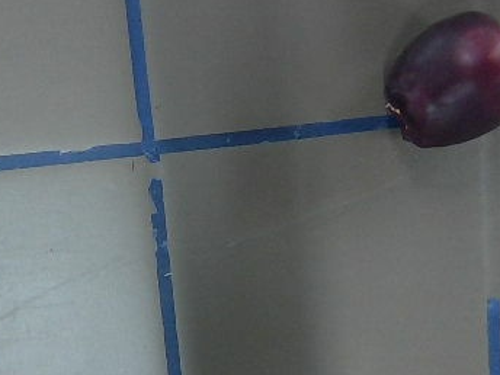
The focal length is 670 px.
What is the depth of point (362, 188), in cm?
48.1
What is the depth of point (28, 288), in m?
0.48
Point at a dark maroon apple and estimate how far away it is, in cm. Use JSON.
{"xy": [457, 82], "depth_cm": 41.9}
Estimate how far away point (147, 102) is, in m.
0.47
